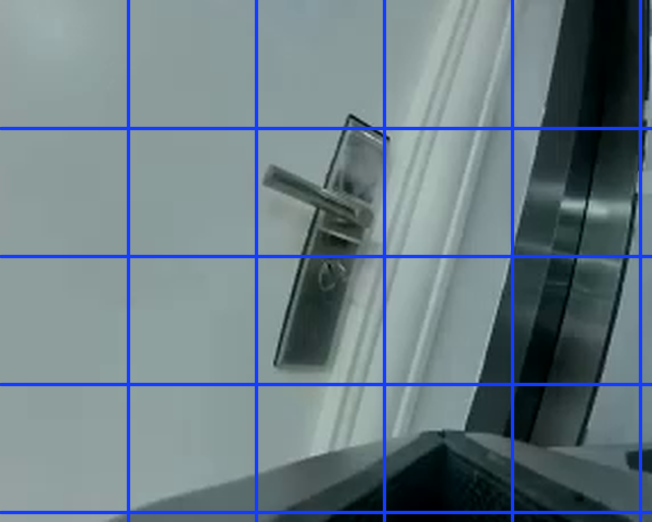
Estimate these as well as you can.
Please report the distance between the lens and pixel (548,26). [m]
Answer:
I'd estimate 0.569 metres.
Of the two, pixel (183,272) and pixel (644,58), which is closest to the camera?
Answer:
The closer one is pixel (183,272).
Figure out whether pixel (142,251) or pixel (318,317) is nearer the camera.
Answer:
It's pixel (142,251).
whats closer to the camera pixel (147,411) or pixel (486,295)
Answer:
Should be pixel (147,411).
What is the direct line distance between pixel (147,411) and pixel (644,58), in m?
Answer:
They're about 1.120 metres apart.
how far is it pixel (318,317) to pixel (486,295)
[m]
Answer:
roughly 0.315 metres
